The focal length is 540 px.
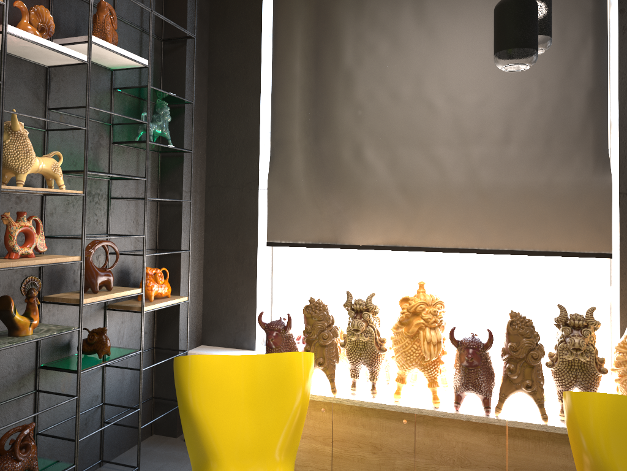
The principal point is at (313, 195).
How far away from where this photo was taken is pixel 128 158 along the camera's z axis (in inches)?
137

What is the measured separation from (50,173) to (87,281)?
634 millimetres

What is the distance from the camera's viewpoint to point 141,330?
3179mm

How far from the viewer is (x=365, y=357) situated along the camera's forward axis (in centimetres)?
296

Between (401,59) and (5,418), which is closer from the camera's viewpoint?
(5,418)

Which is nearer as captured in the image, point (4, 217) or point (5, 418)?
point (4, 217)

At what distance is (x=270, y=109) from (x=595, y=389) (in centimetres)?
273

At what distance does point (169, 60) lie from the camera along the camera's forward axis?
12.5 feet

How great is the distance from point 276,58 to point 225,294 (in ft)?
5.71

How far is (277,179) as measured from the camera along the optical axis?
3.83 metres

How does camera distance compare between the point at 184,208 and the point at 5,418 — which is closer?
the point at 5,418

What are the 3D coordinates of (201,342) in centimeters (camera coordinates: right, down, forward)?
(-82, 107, 397)

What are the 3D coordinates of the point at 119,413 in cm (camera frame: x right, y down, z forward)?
(-121, 136, 339)

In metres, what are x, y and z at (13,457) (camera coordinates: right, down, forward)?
(-1.35, 1.17, 2.44)

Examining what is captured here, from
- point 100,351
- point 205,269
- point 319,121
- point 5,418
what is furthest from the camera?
point 205,269

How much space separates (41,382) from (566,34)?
11.6ft

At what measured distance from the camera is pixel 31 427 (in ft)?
8.33

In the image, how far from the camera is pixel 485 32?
3412mm

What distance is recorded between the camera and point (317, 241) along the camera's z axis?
12.2 feet

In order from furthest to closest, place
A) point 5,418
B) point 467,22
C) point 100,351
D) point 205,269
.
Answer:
point 205,269 > point 467,22 > point 100,351 > point 5,418

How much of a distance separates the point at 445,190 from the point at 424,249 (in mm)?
402

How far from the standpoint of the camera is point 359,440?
2945 mm

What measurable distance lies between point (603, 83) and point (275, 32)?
2.17 m
